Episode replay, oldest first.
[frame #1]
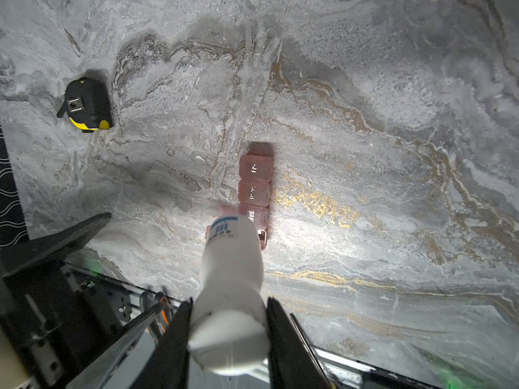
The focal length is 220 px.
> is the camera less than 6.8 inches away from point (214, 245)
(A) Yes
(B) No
A
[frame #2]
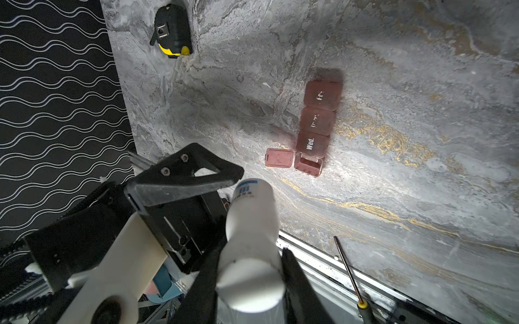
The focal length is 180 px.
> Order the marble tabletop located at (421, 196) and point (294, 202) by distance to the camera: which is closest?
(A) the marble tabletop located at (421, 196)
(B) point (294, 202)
A
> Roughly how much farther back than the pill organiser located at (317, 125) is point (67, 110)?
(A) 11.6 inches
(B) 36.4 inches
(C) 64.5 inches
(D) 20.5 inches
A
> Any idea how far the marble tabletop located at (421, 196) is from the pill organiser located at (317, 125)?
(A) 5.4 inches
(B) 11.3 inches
A
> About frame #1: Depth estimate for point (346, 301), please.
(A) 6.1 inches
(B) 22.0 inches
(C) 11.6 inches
C
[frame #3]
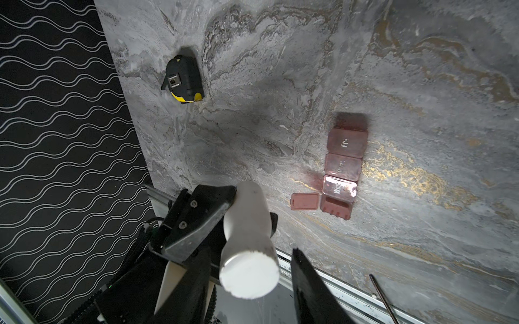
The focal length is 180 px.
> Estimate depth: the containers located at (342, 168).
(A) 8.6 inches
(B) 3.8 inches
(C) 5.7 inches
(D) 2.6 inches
A
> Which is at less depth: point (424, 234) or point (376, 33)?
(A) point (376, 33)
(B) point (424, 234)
A
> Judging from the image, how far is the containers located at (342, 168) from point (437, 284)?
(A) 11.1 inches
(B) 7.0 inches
B
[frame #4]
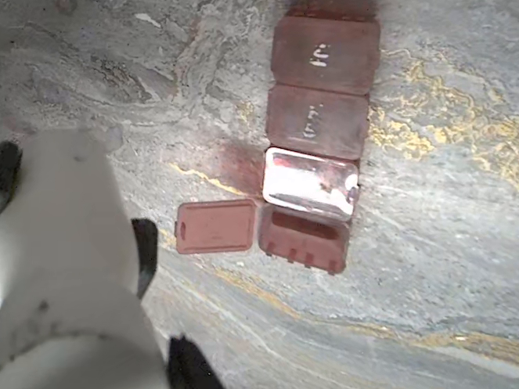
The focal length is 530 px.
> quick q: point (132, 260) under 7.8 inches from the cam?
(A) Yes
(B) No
A
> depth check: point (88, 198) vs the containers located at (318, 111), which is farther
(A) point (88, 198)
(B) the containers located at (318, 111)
B
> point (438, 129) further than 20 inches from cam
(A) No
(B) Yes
A
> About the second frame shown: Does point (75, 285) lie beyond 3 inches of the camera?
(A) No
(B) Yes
B
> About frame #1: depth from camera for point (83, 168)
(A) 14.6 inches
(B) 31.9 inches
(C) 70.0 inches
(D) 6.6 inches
A
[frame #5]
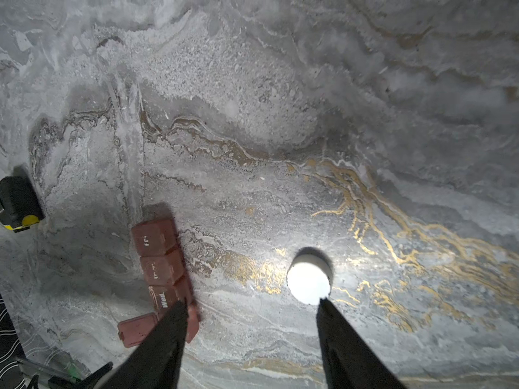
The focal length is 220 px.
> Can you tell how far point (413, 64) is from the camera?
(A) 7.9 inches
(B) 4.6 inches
B
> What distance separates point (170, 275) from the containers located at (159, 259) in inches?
0.7 inches
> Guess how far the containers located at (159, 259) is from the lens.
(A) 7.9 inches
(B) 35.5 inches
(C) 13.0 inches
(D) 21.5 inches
A
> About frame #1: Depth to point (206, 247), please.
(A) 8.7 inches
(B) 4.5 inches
B
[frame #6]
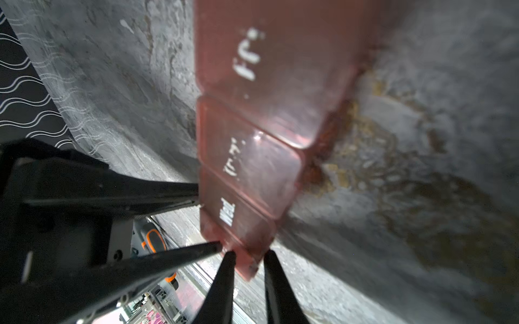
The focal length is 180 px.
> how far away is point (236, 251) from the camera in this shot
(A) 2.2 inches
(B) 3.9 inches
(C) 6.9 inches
B
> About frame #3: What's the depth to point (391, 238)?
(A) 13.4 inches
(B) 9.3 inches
B
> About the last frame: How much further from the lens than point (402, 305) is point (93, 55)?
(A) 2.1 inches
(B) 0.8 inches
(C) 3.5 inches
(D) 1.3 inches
C
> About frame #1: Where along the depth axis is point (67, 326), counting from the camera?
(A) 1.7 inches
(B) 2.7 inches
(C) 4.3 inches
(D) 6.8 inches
D
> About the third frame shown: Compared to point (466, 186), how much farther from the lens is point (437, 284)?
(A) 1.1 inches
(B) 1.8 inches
B
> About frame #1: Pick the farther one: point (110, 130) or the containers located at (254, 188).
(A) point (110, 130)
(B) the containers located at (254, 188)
A
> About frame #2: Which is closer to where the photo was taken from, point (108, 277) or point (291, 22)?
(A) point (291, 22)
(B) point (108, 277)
B
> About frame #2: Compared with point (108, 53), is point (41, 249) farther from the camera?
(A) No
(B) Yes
A
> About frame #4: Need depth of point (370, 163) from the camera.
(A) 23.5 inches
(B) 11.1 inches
B
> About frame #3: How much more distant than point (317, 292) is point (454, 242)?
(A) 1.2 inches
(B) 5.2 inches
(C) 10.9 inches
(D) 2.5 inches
B
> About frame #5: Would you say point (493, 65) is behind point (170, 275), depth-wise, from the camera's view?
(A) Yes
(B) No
B
